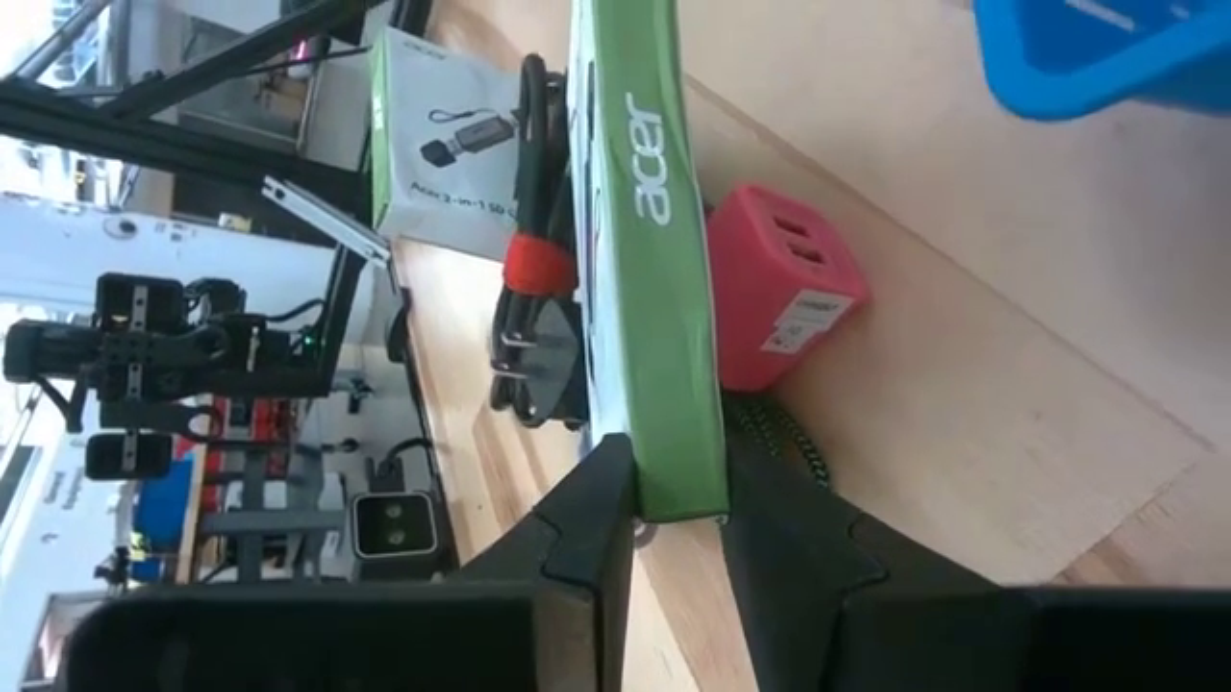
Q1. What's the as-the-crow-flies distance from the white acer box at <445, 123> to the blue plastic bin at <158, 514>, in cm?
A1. 328.9 centimeters or so.

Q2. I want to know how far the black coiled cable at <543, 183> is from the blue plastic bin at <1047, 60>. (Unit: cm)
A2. They're about 15.7 centimeters apart.

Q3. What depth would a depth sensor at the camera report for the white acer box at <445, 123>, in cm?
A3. It's 24.9 centimeters away.

